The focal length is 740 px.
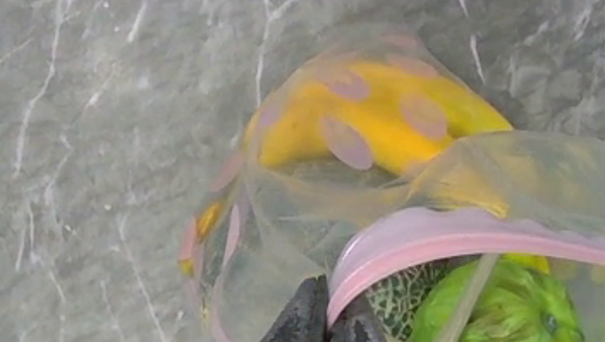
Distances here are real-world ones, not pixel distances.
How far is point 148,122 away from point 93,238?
0.245ft

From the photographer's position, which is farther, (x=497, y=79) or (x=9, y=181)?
(x=9, y=181)

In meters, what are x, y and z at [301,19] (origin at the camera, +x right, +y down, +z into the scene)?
(0.000, -0.087, 0.438)

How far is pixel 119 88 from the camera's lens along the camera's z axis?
0.449 metres

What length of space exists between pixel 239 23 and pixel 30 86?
13.0 centimetres

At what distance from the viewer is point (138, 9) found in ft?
1.479

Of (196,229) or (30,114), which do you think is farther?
(30,114)

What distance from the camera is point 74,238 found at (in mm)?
446

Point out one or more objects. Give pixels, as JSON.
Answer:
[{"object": "zipper", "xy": [518, 243]}]

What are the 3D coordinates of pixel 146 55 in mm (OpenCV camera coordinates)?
(-90, -67, 448)

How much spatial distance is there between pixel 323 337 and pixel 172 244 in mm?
338

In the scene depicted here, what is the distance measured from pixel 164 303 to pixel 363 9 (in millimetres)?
206

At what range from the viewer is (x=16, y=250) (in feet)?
1.477

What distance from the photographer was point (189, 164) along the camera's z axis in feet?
1.446

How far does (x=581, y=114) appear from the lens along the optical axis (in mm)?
414

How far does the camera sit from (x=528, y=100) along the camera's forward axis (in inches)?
16.46

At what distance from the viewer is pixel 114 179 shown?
17.54 inches
